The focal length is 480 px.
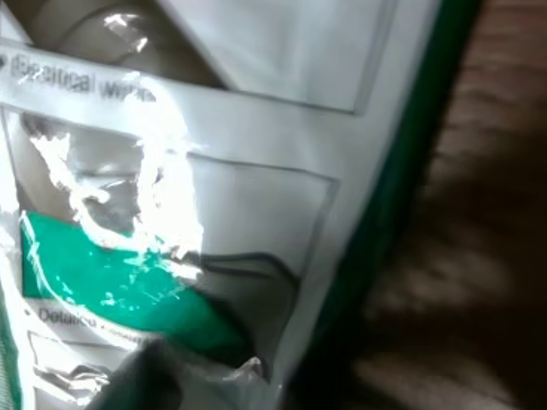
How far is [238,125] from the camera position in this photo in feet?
0.230

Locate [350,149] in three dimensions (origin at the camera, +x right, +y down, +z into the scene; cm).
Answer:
(1.0, -0.8, 6.9)

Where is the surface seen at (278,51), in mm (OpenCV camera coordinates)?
(0, -20, 65)

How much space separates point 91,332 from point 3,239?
1.06 inches

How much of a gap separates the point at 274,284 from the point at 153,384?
0.082ft

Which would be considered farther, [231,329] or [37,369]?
[37,369]

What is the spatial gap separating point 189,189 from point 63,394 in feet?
0.211

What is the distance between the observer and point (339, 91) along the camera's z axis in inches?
2.59

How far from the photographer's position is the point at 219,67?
0.223 feet

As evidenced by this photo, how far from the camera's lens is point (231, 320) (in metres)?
0.082

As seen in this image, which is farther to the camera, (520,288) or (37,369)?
(37,369)

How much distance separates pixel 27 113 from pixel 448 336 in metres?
0.077

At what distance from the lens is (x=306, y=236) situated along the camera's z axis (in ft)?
0.244

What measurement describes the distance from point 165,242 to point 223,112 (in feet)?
0.081

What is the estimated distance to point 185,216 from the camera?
0.253ft

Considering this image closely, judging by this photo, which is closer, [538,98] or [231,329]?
[538,98]

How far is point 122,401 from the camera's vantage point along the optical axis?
0.219ft

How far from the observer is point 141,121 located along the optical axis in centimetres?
7.4

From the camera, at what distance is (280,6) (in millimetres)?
63

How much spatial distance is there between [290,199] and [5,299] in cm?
7.3

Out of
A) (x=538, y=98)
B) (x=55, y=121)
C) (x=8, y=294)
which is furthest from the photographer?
(x=8, y=294)

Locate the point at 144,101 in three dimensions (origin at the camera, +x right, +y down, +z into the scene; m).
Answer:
(-0.020, -0.016, 0.073)

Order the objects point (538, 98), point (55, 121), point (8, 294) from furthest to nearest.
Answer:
point (8, 294), point (55, 121), point (538, 98)
